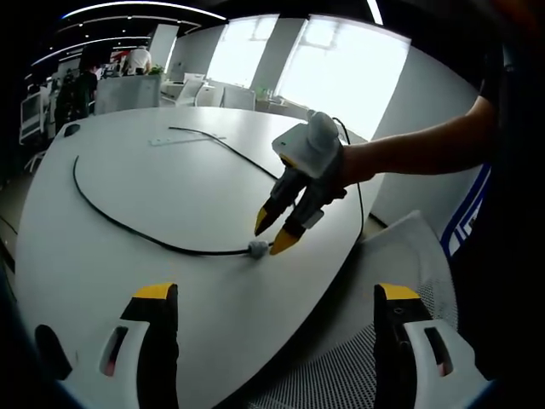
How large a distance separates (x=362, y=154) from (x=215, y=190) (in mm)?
294

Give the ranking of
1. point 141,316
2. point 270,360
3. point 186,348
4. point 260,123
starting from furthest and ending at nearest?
point 260,123 > point 270,360 > point 186,348 > point 141,316

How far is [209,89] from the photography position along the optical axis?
9.417 ft

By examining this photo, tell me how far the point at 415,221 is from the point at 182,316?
0.438 m

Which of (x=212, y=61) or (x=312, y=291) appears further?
(x=212, y=61)

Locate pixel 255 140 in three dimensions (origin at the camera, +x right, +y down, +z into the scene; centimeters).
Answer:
(-8.7, -29.0, 74.2)

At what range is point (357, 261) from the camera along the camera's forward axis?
365 millimetres

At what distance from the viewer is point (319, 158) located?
203 mm

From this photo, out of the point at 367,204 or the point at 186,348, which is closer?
the point at 186,348

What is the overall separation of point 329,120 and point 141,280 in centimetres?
30.2

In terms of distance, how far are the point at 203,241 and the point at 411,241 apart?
38.4 cm

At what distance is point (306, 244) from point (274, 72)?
338.9 cm

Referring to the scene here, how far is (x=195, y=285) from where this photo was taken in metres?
0.203

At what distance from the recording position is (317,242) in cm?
35.6

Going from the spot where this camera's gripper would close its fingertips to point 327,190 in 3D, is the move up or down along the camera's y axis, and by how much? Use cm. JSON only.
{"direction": "up", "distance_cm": 8.1}

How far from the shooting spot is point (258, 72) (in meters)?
2.792

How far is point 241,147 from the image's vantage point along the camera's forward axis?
0.619 meters

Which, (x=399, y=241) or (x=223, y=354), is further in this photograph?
(x=399, y=241)

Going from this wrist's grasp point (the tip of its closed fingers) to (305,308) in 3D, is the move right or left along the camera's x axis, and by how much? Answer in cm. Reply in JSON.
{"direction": "right", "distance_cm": 3.9}

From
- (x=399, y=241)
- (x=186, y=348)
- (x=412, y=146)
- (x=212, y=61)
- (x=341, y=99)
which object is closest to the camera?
(x=186, y=348)

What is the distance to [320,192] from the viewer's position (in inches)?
9.22

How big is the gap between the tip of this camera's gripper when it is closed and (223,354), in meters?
0.126

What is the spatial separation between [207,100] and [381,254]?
12.440 feet

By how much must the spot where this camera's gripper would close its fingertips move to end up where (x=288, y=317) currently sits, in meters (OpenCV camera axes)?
(0.013, 0.091, 0.096)

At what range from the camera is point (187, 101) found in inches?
87.63

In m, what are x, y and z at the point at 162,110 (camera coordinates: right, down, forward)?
(-0.638, -0.542, 0.757)

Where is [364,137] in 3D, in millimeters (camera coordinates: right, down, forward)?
(1236, -974, 2186)
